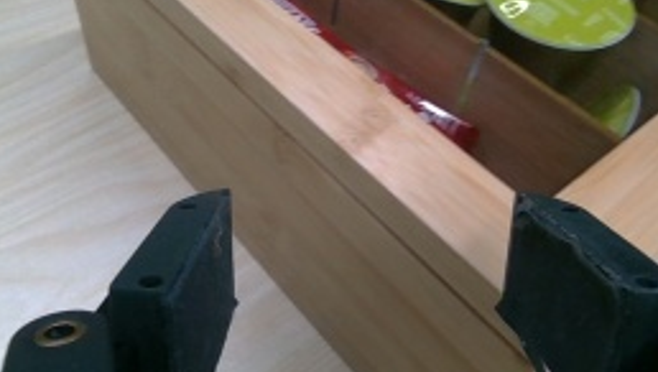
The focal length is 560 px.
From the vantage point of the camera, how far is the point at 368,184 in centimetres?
12.8

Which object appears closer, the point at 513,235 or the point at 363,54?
the point at 513,235

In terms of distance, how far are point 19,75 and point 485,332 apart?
24.2 cm

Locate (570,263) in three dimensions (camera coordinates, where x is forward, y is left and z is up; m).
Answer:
(0.077, -0.034, -0.011)

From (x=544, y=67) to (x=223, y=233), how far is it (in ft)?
0.516

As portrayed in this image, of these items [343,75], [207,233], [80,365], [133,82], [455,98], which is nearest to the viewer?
[80,365]

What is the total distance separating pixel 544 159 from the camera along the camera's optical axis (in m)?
0.182

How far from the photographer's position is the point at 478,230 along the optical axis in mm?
119

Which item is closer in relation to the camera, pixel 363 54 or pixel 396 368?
pixel 396 368

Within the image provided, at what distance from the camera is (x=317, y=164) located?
5.59 inches

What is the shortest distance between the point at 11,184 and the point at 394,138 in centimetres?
16.5

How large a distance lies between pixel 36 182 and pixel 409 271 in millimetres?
163

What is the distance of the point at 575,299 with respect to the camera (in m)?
0.076

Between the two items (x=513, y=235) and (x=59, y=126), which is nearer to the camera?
(x=513, y=235)

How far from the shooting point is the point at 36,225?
20.7cm

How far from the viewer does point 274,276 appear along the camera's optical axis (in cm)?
20.0

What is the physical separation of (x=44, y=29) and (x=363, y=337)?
0.759 ft

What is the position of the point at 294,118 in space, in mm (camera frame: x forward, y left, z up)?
(141, 9, 17)

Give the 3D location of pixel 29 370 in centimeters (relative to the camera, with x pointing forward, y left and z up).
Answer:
(5.9, 3.3, -2.0)

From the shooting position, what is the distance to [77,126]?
24.2cm

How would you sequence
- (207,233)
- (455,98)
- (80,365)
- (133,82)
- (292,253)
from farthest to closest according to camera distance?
(133,82), (455,98), (292,253), (207,233), (80,365)

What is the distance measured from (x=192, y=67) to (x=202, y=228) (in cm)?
10.5

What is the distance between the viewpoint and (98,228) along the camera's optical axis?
20.9 cm
